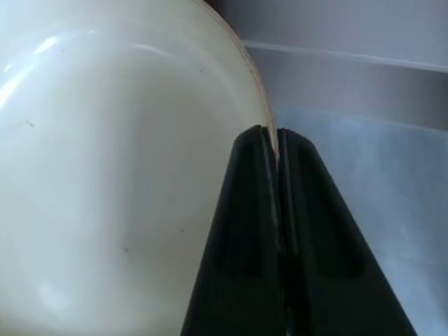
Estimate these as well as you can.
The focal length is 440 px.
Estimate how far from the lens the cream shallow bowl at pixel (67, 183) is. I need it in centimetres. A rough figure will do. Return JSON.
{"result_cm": 18}

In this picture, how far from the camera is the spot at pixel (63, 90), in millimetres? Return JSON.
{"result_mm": 182}

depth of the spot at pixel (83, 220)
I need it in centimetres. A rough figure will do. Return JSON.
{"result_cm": 18}

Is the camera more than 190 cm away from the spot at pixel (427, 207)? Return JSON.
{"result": false}

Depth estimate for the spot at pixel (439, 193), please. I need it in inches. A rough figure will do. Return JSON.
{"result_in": 34}

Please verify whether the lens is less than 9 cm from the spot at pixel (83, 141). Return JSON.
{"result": false}

